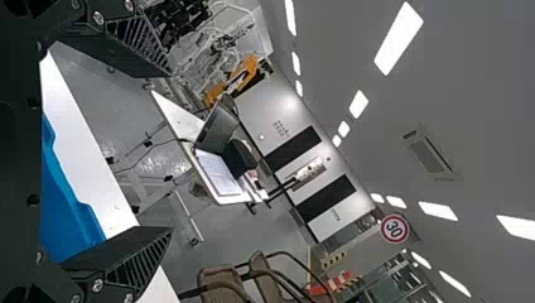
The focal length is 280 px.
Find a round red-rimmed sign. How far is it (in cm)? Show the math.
Pixel: (394, 225)
Edge pixels: (381, 229), (409, 229)
Span in pixels = 409 − 381 = 28 px
Physical span ≈ 46.4 cm
Depth = focal length × physical span / span in pixels = 280 × 46.4 / 28 = 464.0 cm
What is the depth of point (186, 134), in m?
1.255
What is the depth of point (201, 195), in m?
1.547
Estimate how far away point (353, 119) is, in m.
6.179
